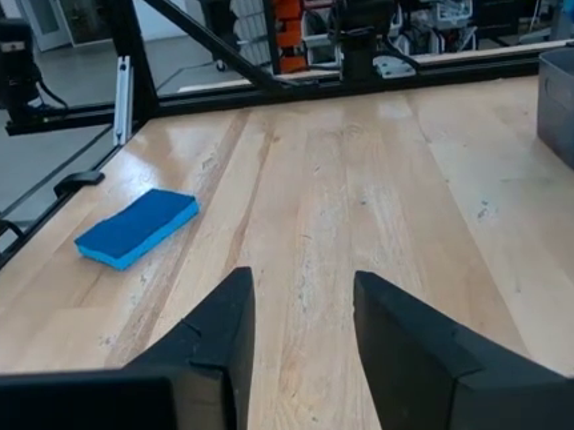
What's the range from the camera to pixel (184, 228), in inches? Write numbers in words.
Sixteen inches
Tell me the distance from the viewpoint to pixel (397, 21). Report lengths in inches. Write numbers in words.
Eighty-two inches
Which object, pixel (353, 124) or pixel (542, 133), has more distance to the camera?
Pixel (353, 124)
